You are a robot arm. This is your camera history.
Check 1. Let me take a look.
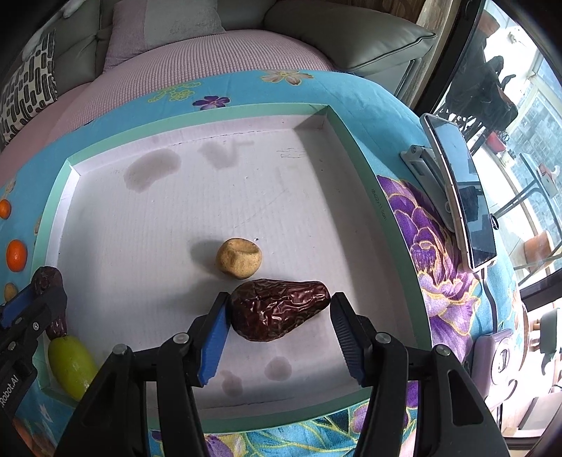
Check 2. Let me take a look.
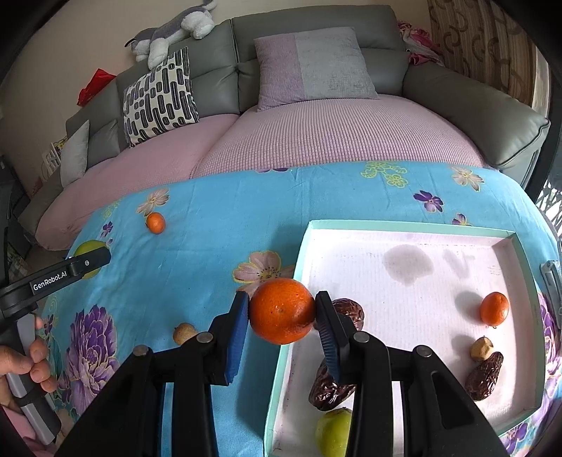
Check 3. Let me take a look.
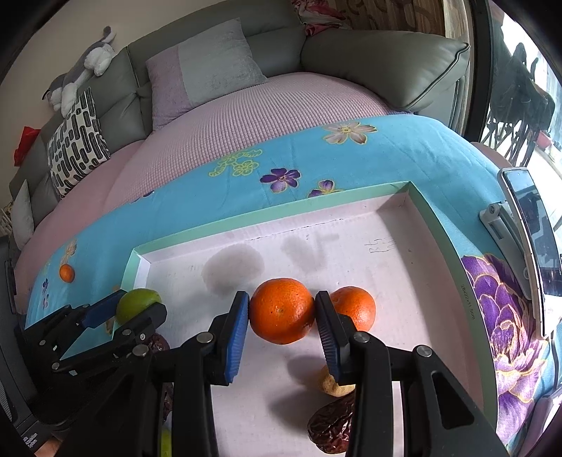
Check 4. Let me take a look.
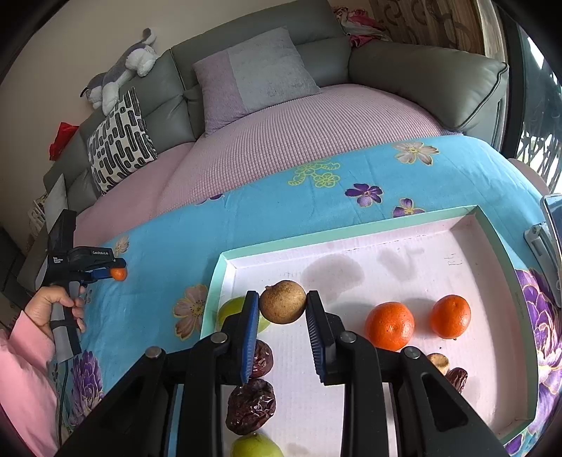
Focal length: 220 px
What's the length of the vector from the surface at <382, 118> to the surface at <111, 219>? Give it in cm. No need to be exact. 80 cm
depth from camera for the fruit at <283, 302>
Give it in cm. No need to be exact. 11 cm
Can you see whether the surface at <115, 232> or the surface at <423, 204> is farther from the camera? The surface at <115, 232>
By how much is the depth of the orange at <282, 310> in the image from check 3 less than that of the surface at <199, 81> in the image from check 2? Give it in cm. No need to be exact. 62 cm
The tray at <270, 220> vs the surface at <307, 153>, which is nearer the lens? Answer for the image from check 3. The tray at <270, 220>
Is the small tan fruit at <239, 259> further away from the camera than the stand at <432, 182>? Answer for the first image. Nope
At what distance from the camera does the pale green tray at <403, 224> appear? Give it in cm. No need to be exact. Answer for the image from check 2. 21 cm
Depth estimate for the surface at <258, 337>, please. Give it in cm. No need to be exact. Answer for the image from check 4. 19 cm
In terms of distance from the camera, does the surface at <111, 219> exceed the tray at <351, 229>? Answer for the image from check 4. Yep
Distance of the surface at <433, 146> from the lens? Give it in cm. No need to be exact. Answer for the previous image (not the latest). 22 cm
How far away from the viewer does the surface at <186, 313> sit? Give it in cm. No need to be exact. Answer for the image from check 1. 12 cm
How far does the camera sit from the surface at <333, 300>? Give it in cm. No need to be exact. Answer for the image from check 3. 12 cm
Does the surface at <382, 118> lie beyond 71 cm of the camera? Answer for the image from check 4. Nope
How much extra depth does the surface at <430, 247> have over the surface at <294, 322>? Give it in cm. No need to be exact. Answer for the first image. 5 cm
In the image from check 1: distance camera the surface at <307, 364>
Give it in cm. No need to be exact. 12 cm
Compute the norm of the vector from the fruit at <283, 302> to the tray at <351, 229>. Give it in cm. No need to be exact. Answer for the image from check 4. 12 cm
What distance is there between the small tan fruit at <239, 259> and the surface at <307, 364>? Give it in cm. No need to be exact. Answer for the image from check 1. 8 cm
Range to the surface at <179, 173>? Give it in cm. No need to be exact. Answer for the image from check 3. 36 cm
